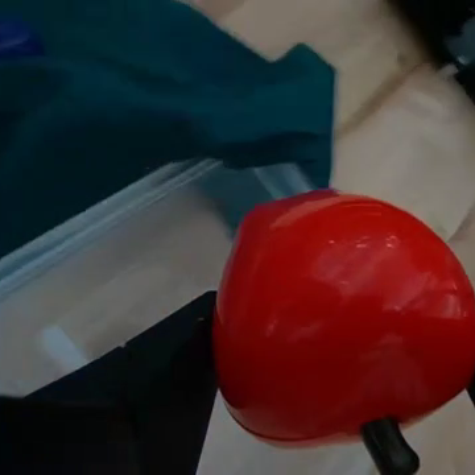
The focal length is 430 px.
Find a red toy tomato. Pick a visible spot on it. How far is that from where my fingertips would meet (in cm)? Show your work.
Where the fingertips would meet: at (339, 316), depth ≈ 11.0 cm
Red toy tomato: at (347, 325), depth ≈ 7.6 cm
Forward = object depth − fingertip depth = 7.6 − 11.0 = -3.4 cm
Right of the fingertips ≈ -0.2 cm
Down from the fingertips ≈ -0.4 cm
Total distance = √(forward² + right² + down²) = √((-3.4)² + (-0.2)² + (-0.4)²) = 3.4 cm
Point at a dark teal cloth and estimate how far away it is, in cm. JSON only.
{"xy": [16, 139], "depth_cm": 19.0}
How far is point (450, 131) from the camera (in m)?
0.427
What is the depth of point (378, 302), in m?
0.077
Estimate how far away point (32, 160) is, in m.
0.190
